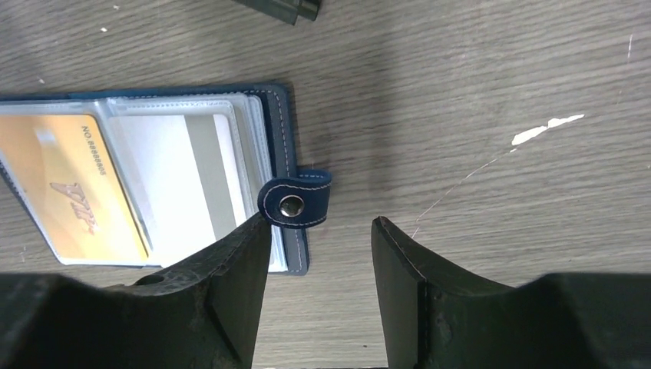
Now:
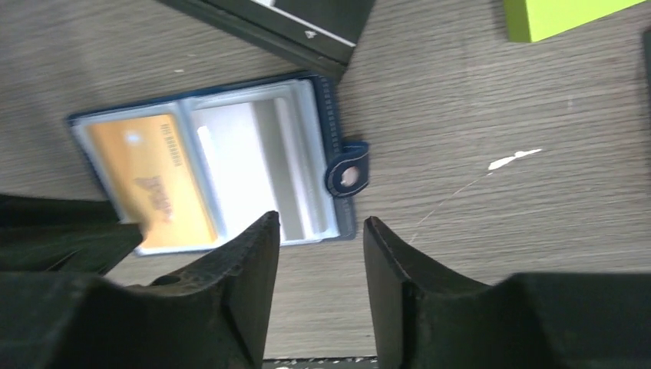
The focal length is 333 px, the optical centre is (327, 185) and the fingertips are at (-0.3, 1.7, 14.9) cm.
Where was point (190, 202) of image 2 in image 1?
[118, 215]
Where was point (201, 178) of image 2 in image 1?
[130, 192]
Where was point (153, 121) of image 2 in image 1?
[70, 120]
